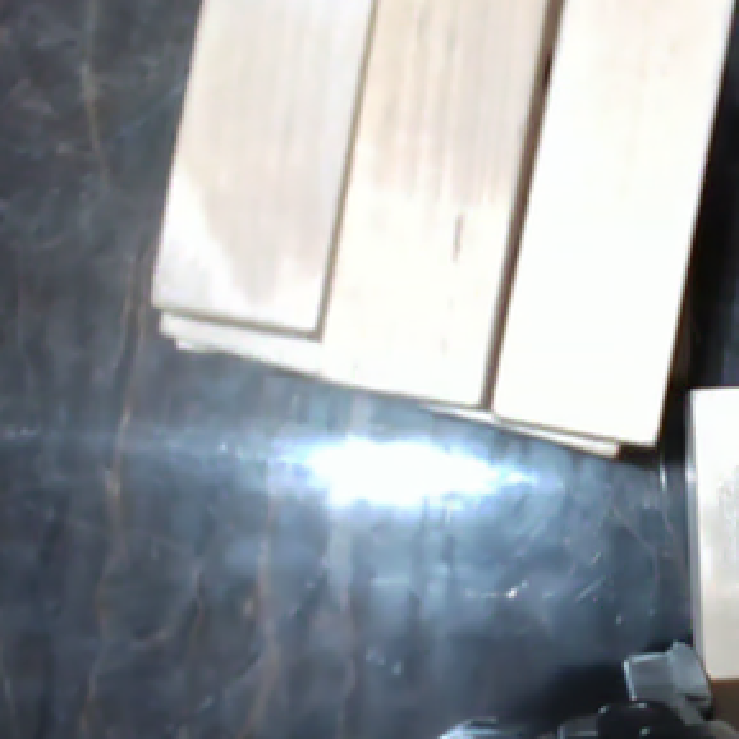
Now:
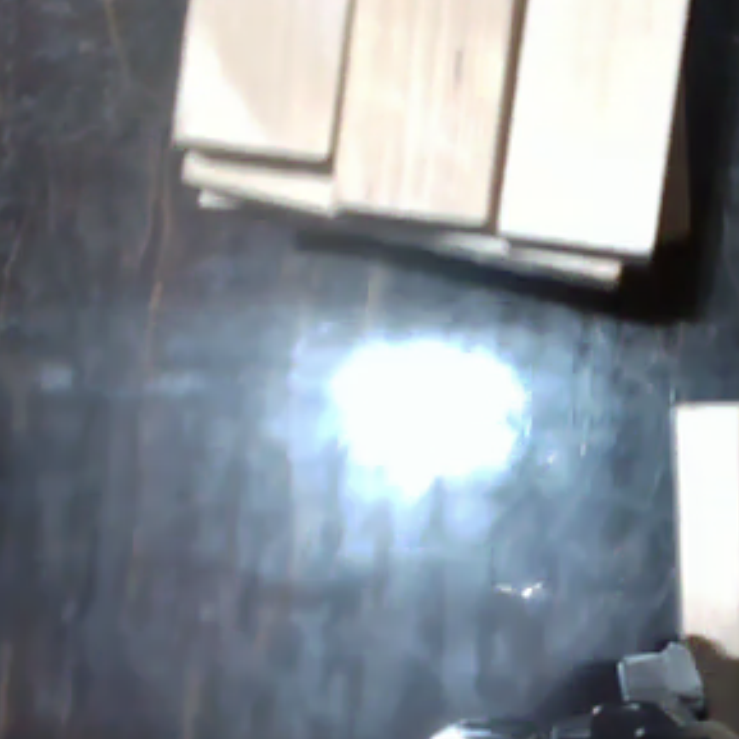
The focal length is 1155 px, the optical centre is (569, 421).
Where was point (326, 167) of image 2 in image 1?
[313, 336]
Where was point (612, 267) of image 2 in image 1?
[611, 446]
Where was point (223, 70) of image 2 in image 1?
[207, 226]
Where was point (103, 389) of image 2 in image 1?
[66, 516]
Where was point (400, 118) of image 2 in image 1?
[394, 289]
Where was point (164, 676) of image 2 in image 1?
out of view
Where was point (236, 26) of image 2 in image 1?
[222, 184]
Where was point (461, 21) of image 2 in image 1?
[463, 189]
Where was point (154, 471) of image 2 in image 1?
[117, 603]
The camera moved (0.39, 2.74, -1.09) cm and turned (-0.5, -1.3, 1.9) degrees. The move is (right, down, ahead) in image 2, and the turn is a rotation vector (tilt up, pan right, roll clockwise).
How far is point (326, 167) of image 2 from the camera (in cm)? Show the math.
Match in image 1: (313, 336)
Lens distortion: small
With the camera's turn undone = (313, 336) rotated by (0.5, 1.3, -1.9) degrees = (337, 334)
Parallax in y = 334 − 167 = 167 px
Pixels from centre = 334 − 421 = -87 px
Depth = (focal length × move down − pixels from centre × move ahead) / parallax = (1155 × 2.74 − (-87) × (-1.09)) / 167 = (3164.7 − 94.83) / 167 = 3069.87 / 167 = 18.4 cm
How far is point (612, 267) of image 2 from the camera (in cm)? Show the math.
Match in image 1: (611, 446)
Lens distortion: small
With the camera's turn undone = (611, 446) rotated by (0.5, 1.3, -1.9) degrees = (638, 434)
Parallax in y = 434 − 267 = 167 px
Pixels from centre = 434 − 421 = 13 px
Depth = (focal length × move down − pixels from centre × move ahead) / parallax = (1155 × 2.74 − 13 × (-1.09)) / 167 = (3164.7 − (-14.17)) / 167 = 3178.87 / 167 = 19.0 cm
